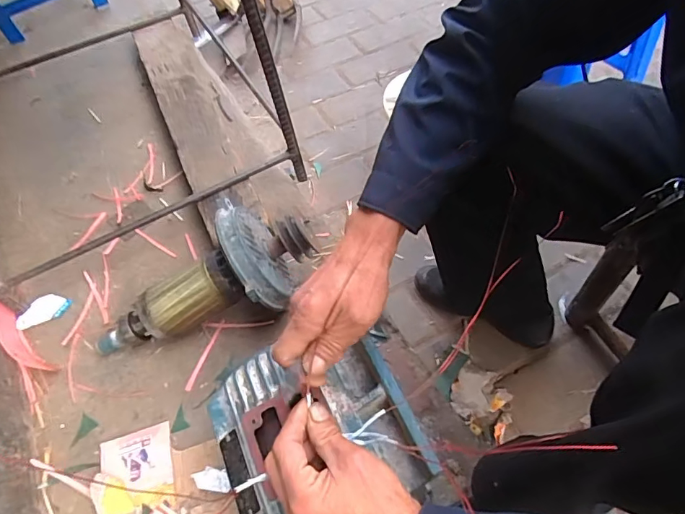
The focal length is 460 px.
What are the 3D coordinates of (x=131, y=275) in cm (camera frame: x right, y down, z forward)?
(-35.6, 3.1, 79.1)

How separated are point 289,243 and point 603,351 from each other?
0.61m

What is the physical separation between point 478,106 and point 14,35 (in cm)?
150.3

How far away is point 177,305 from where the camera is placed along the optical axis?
0.65 meters

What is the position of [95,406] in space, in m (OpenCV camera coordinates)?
(-0.353, 0.214, 0.673)

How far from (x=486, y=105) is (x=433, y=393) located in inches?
16.49

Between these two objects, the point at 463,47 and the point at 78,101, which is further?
the point at 78,101

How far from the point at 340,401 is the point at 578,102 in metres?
0.41

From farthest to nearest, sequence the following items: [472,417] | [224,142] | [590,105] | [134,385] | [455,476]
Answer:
[224,142] → [472,417] → [134,385] → [455,476] → [590,105]

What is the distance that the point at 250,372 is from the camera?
486mm

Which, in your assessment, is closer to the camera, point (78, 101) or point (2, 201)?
point (2, 201)

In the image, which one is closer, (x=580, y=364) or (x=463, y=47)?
(x=463, y=47)

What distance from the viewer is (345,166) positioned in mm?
1145

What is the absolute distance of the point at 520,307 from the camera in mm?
737

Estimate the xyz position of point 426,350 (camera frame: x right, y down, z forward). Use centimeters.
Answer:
(15.8, 17.6, 86.0)

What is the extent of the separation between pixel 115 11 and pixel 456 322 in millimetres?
1372

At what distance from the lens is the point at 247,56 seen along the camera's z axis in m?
1.33

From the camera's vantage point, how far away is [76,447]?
64.1 centimetres

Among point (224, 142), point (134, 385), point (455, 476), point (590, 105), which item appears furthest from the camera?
point (224, 142)

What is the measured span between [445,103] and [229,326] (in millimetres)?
479

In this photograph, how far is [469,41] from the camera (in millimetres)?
371

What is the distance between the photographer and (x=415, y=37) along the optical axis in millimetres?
1425

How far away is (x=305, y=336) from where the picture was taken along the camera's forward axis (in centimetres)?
37.9
